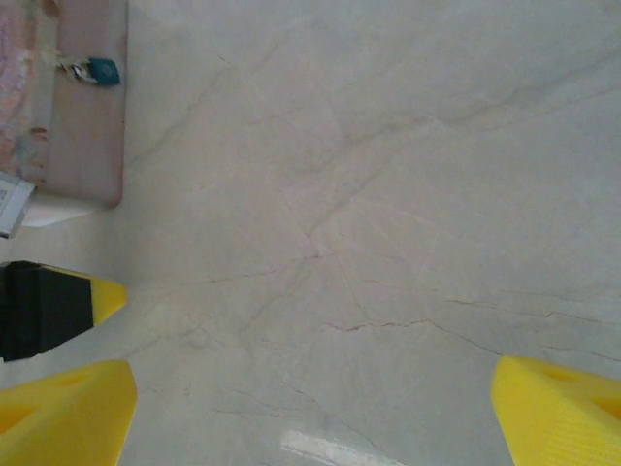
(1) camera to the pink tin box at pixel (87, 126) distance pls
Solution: 14.1 inches.
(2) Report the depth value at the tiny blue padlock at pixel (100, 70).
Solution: 14.6 inches.
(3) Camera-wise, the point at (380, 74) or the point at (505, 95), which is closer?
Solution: The point at (505, 95).
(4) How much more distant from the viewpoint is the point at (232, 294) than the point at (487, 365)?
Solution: 3.7 inches.
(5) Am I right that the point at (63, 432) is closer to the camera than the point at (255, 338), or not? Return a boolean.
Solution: True
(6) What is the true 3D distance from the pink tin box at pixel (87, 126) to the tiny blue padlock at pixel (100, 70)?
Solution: 2.4 inches.
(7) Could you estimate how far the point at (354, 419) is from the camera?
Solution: 9.2 inches.
